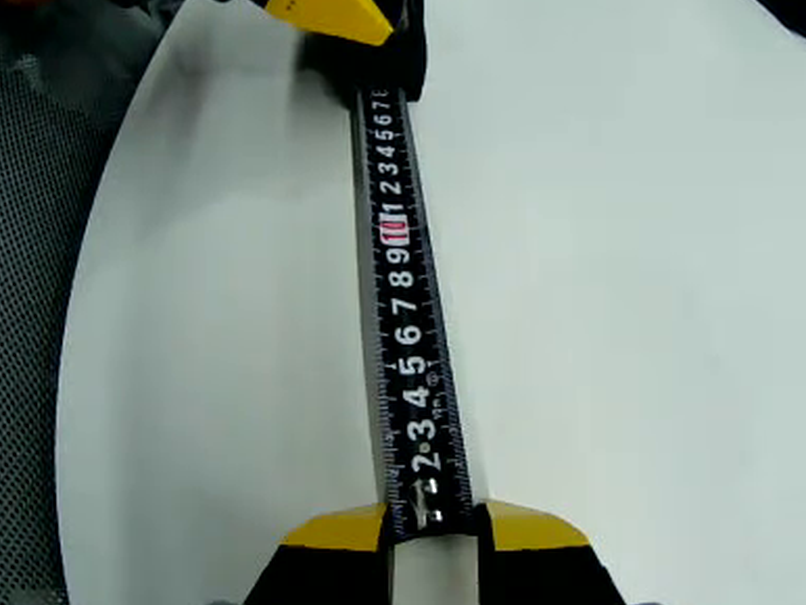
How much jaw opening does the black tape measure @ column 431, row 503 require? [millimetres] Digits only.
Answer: 23
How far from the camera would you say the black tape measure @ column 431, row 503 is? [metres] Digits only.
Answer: 0.114
